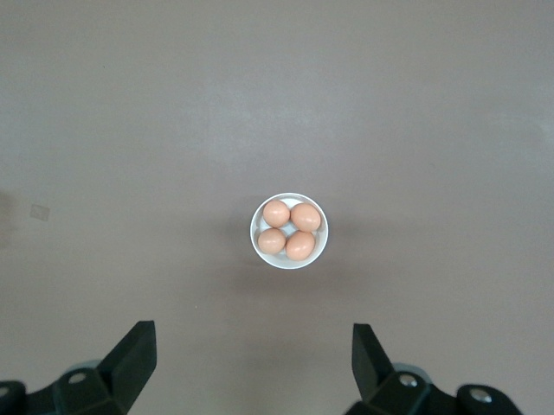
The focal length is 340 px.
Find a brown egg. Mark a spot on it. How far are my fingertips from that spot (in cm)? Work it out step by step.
Where the fingertips would meet: pixel (257, 330), depth: about 16.4 cm
Brown egg: pixel (300, 244), depth: about 51.6 cm
Forward = object depth - fingertip depth = 51.6 - 16.4 = 35.2 cm
Right of the fingertips: about 4.4 cm
Down from the fingertips: about -0.5 cm
Total distance = sqrt(forward^2 + right^2 + down^2) = sqrt(35.2^2 + 4.4^2 + (-0.5)^2) = 35.5 cm
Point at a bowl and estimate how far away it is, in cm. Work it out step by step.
Pixel: (280, 259)
Edges: (250, 231), (328, 231)
Size in pixels = 328 - 250 = 78 px
True size: about 12.3 cm
Depth = focal length * true size / size in pixels = 340 * 12.3 / 78 = 53.6 cm
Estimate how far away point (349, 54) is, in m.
0.53
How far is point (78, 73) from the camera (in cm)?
52.7
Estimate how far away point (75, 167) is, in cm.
54.6
